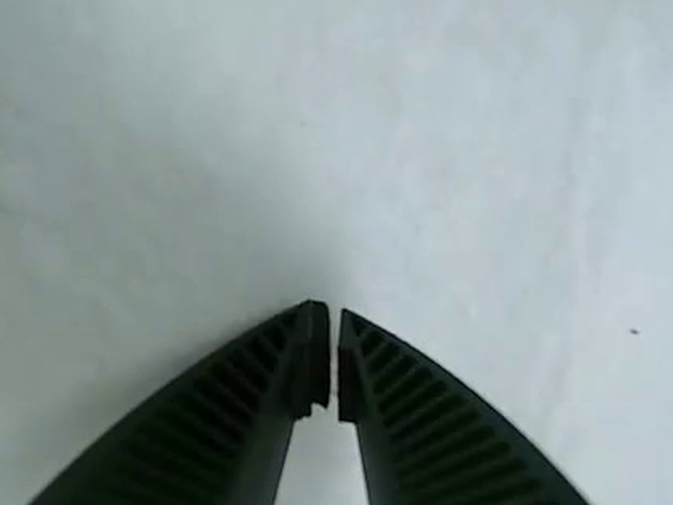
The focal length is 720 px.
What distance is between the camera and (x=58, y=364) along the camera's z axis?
12.5 cm

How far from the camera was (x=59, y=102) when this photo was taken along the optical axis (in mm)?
117

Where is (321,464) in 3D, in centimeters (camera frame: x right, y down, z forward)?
(-0.3, 3.8, 13.0)

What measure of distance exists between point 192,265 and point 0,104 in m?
0.039

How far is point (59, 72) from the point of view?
0.116 meters

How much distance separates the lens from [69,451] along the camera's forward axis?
0.128 meters

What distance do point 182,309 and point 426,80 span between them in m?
0.057

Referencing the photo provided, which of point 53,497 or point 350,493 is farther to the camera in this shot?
point 350,493

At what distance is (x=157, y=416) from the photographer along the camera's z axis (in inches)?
3.92

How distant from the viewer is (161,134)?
0.391ft

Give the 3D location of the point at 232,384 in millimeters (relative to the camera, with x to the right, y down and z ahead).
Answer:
(-15, 20, 108)

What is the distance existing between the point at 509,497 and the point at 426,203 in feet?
0.175

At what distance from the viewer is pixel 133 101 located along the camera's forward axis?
4.64 inches

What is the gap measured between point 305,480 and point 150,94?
7.2cm

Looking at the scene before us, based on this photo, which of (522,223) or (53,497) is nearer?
(53,497)

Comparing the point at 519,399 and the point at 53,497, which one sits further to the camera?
the point at 519,399

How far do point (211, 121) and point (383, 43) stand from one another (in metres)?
0.031

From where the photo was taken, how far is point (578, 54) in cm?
12.1

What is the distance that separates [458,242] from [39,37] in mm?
76

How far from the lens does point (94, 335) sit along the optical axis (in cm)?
12.4

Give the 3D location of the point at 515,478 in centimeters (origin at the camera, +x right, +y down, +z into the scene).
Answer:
(2.2, 2.8, 8.9)
